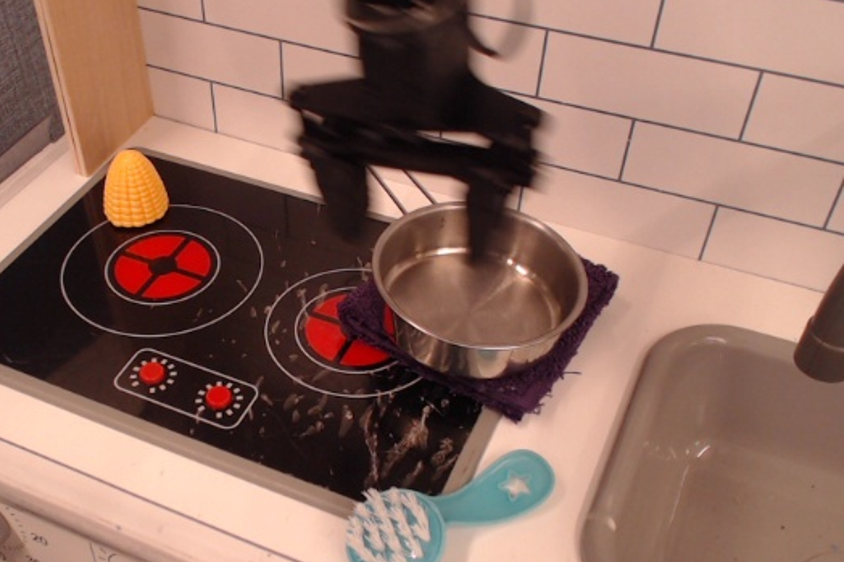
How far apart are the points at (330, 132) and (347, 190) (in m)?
0.03
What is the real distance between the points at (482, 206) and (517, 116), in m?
0.04
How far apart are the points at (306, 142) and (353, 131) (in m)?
0.02
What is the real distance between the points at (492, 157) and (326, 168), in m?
0.07
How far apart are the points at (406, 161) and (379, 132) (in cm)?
1.7
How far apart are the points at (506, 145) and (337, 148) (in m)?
0.07
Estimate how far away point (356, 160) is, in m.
0.40
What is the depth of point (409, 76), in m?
0.35
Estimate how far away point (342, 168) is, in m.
0.40
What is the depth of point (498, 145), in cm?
36.8
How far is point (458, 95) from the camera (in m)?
0.37
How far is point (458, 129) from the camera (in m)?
0.36
